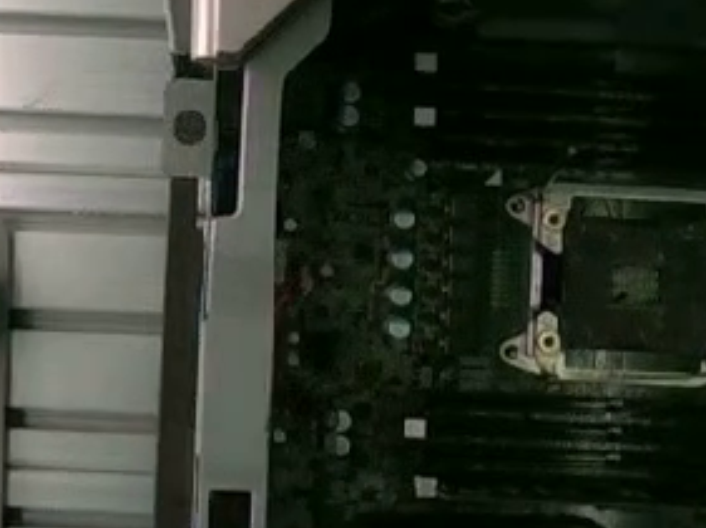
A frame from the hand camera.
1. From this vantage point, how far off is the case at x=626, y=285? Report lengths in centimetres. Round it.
40 cm
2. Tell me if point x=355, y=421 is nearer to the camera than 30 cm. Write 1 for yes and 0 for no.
0
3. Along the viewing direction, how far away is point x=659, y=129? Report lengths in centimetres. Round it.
40 cm
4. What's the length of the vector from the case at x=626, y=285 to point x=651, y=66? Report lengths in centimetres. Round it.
8 cm
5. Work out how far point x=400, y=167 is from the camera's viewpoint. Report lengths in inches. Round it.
15 in
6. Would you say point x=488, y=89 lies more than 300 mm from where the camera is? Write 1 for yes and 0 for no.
1
